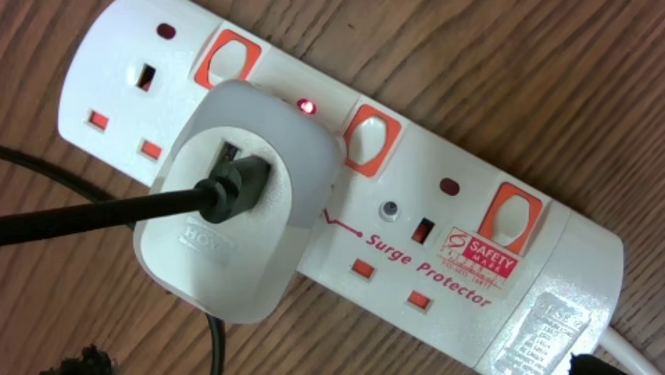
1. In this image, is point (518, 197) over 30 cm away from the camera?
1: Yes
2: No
2
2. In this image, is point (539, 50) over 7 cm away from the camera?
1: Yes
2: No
1
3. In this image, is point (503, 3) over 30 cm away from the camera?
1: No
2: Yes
1
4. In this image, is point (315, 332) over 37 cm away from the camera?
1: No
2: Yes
1
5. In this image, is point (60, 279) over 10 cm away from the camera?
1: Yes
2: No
1
